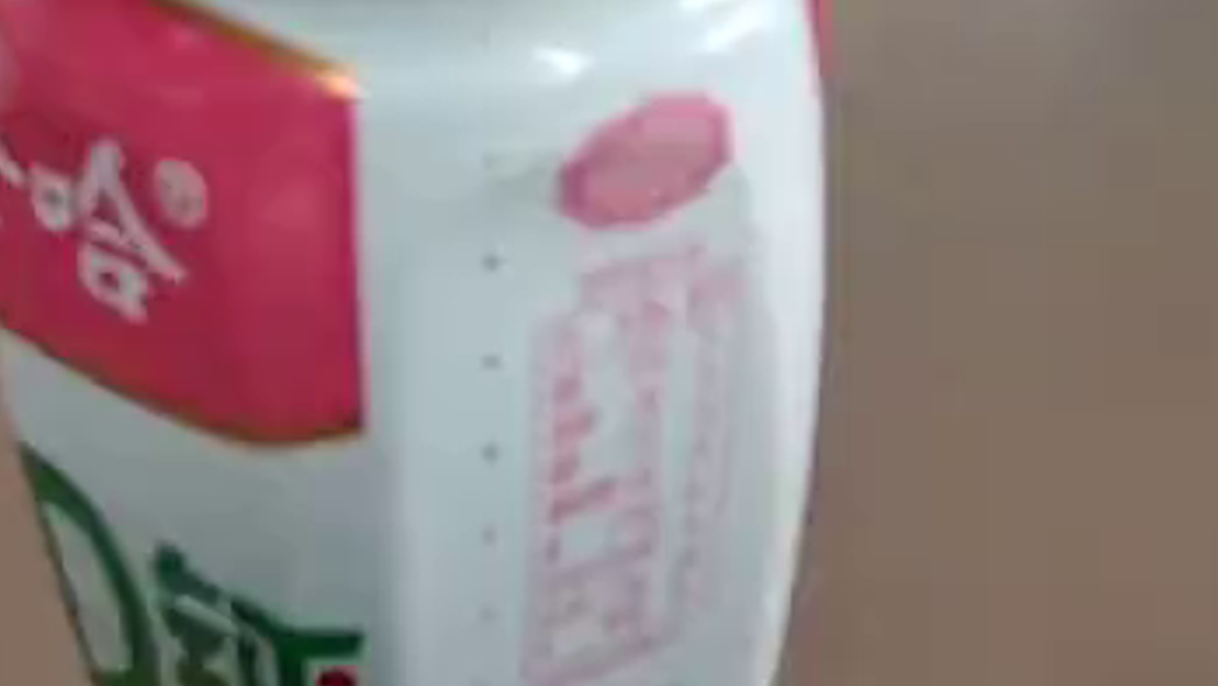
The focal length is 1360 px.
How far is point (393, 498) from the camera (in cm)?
7.7
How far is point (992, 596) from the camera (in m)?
0.24
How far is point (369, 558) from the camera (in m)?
0.08
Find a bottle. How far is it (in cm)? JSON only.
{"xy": [393, 75], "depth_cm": 6.7}
